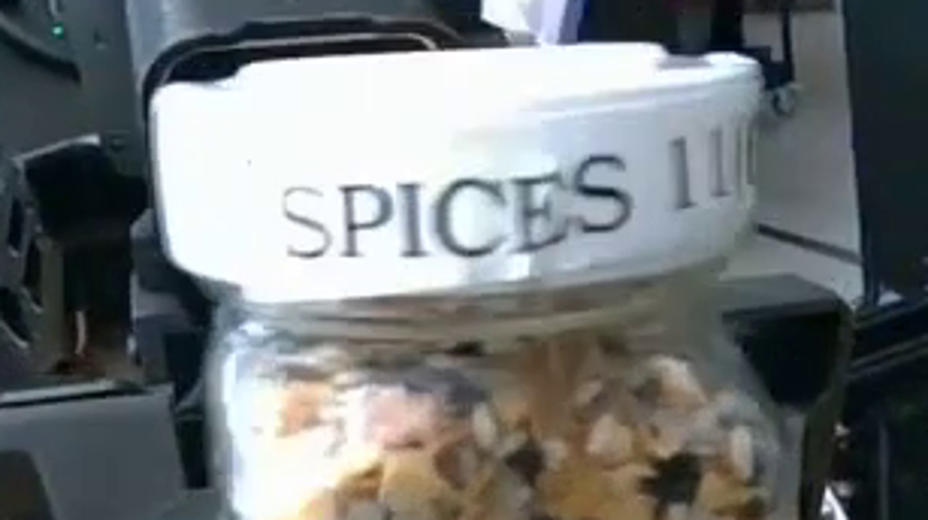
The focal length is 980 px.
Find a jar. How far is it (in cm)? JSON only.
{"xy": [457, 216], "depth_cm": 6.0}
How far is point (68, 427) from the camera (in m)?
0.133
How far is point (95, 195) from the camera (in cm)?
25.0
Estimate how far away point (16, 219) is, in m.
0.256
